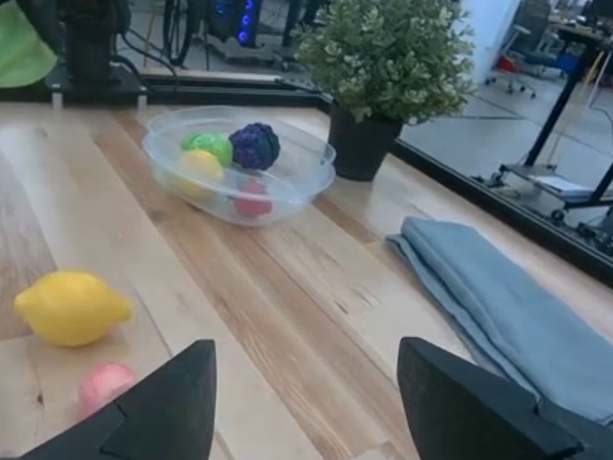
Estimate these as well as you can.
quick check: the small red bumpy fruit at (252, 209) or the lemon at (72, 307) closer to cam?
the lemon

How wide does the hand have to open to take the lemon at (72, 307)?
1.8in

